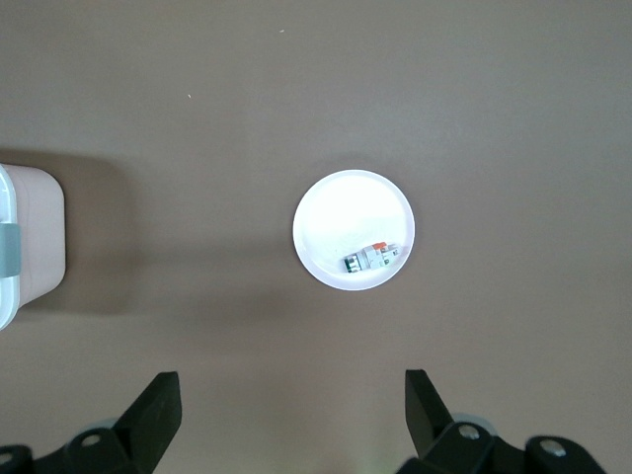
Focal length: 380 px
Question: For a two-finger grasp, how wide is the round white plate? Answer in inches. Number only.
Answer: 7.3

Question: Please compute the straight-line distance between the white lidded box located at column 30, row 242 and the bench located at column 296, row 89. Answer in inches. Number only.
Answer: 16.7

